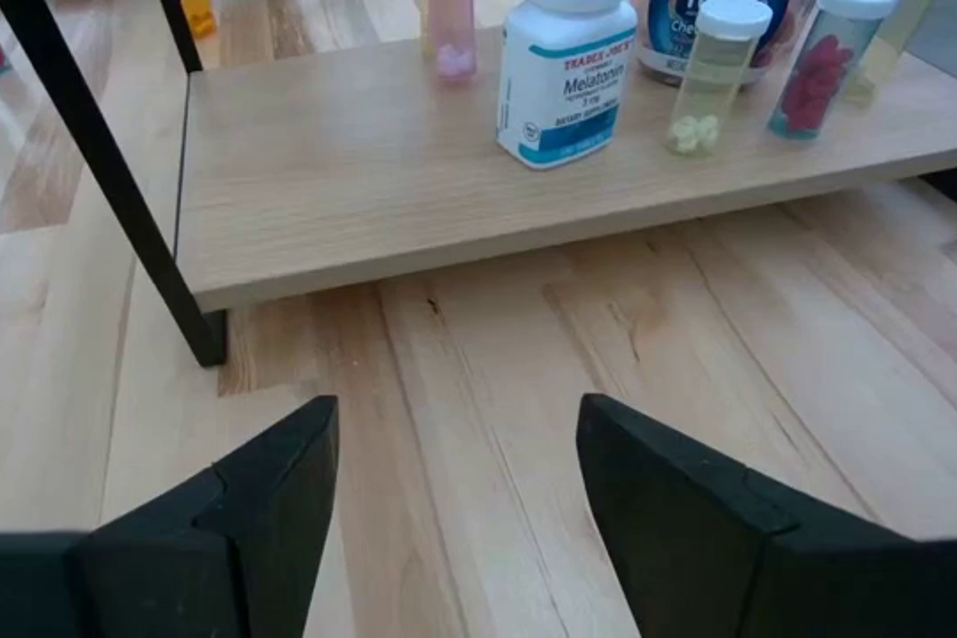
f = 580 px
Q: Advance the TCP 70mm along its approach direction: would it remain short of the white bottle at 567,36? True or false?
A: true
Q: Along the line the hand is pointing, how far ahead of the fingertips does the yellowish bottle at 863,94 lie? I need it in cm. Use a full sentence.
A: Looking down the gripper's axis, the fingertips are behind the yellowish bottle at 863,94 by 21.7cm.
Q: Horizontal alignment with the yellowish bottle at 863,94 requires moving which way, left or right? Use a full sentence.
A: In this image, the yellowish bottle at 863,94 sits on the gripper's right.
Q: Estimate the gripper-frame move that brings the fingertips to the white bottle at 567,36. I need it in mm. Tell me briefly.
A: It's 48mm right, 80mm up and 152mm forward.
